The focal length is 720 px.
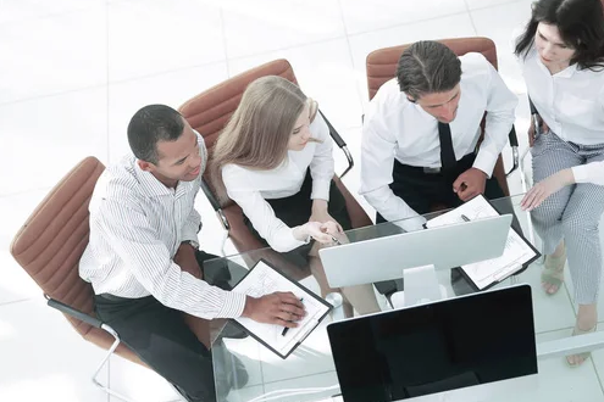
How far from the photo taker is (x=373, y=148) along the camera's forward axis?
2587 millimetres

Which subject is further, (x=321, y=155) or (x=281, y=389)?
(x=321, y=155)

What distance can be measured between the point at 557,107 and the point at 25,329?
2.53 metres

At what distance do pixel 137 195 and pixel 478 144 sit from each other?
1317mm

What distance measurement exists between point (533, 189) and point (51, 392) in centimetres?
221

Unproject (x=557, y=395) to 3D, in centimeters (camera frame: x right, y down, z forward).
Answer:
(73, 56, 206)

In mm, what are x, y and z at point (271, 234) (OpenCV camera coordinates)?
(-105, 116, 2473)

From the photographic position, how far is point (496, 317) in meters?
1.73

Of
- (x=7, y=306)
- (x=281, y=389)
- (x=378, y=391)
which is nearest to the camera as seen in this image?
(x=378, y=391)

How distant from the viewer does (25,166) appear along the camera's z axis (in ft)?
12.8

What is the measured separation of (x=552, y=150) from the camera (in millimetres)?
2738

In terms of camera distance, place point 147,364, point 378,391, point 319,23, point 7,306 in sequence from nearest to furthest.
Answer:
point 378,391 → point 147,364 → point 7,306 → point 319,23

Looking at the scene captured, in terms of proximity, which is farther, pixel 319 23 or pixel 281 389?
pixel 319 23

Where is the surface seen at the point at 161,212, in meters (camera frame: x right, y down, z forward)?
(-0.49, 0.04, 2.51)

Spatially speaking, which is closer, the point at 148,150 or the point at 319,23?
the point at 148,150

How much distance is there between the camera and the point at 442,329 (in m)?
1.72

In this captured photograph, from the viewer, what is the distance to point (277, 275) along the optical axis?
91.4 inches

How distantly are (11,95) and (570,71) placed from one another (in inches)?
124

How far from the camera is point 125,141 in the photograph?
3.91 m

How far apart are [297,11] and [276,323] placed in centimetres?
253

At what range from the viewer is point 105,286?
8.34ft

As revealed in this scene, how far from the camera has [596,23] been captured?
2.33 meters

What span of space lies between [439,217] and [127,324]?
117 centimetres
